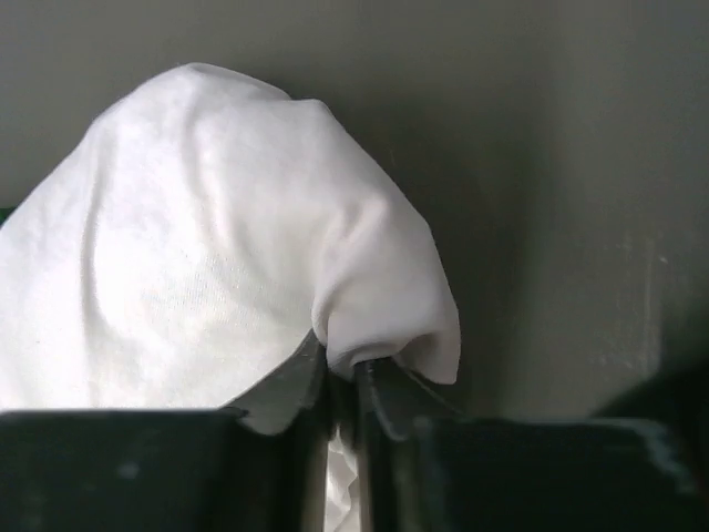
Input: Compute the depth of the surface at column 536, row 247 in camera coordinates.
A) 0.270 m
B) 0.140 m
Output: B
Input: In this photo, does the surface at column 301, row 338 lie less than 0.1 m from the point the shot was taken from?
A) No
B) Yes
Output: A
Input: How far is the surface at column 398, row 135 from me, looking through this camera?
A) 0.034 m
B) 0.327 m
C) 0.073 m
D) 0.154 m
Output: D
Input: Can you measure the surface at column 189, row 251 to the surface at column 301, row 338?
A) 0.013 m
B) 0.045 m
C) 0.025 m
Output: B
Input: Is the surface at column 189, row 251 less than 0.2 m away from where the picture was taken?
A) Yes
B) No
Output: A
